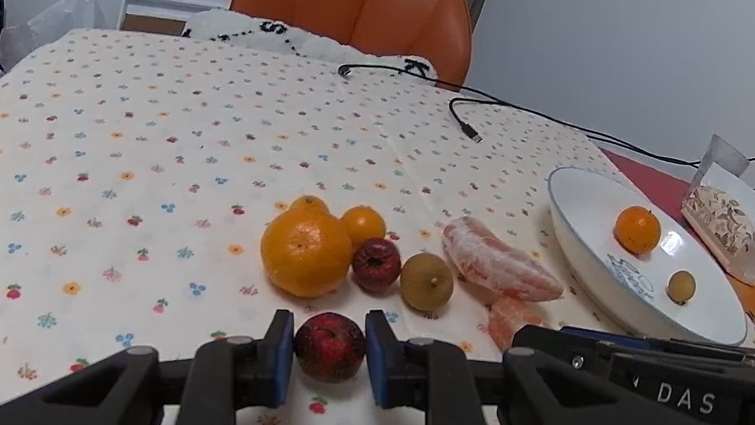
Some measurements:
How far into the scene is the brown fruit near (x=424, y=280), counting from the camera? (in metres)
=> About 0.205 m.
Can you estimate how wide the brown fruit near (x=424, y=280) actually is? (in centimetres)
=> I'd say 2.5 cm.
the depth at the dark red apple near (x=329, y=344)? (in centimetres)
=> It's 14.1 cm away.
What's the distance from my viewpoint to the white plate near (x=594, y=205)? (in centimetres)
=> Roughly 35.2 cm.
